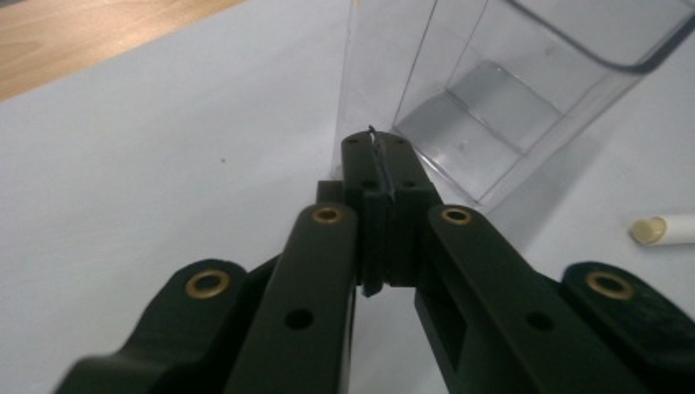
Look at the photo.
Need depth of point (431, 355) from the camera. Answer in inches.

~4.9 inches

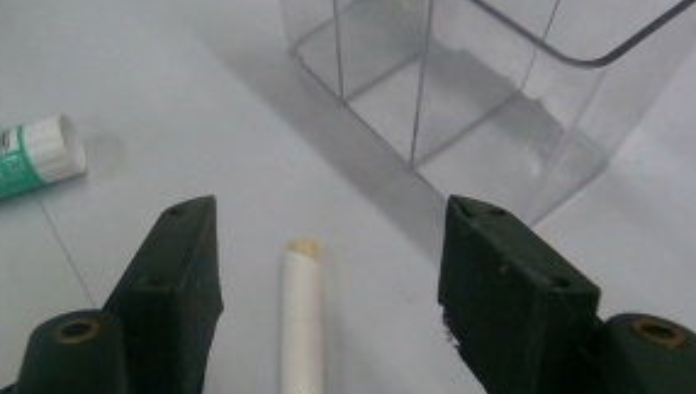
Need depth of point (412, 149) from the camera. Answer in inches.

~7.5 inches

